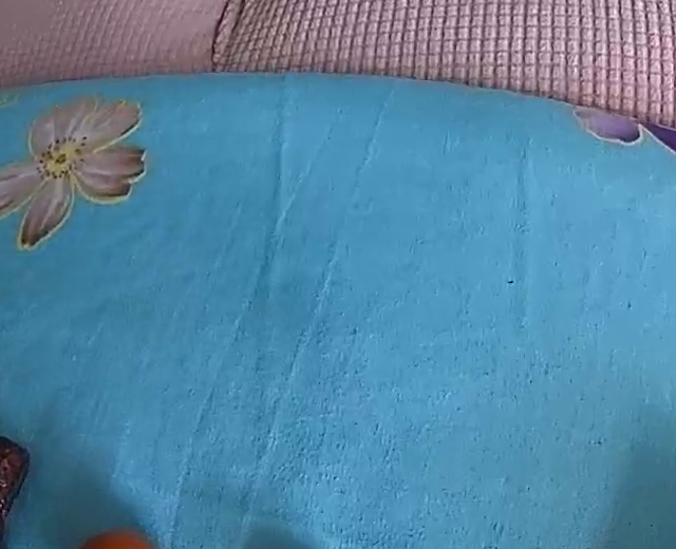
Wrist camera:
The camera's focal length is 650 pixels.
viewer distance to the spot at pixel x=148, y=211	0.250 m.
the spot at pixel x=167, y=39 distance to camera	0.372 m.
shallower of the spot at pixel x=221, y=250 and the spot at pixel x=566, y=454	The spot at pixel x=566, y=454.
